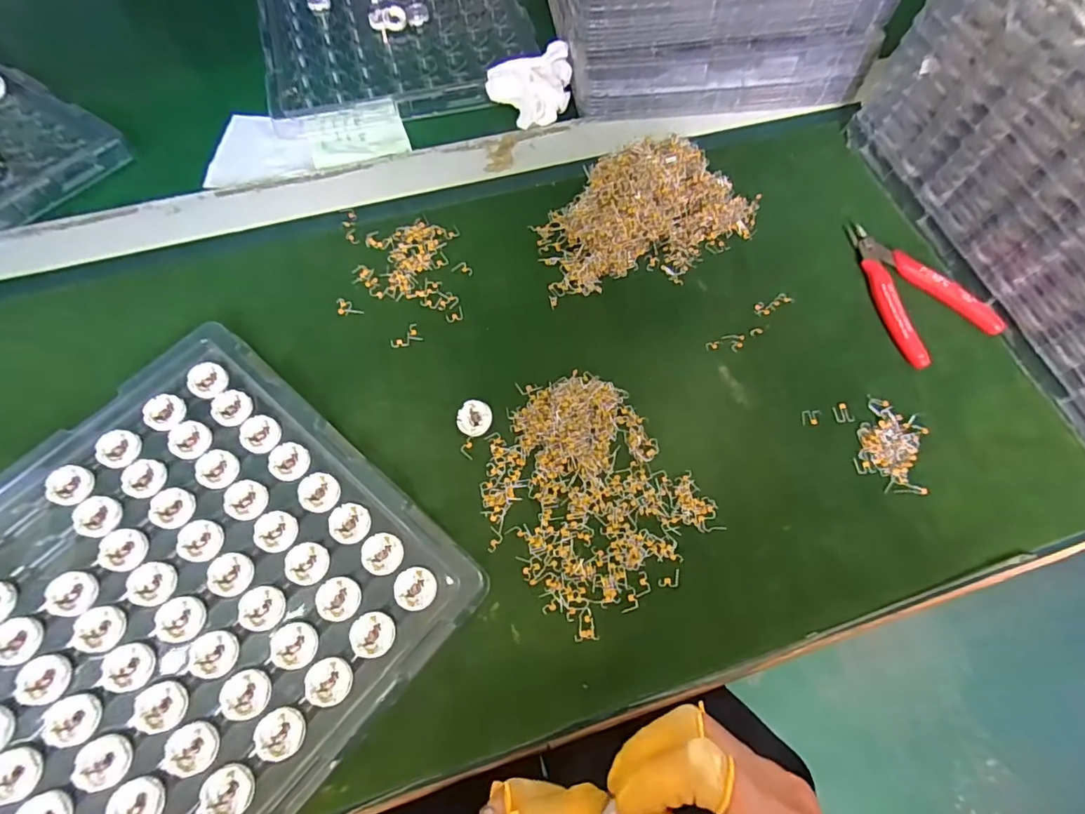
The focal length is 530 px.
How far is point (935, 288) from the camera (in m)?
0.391
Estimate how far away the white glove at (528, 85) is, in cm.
46.5
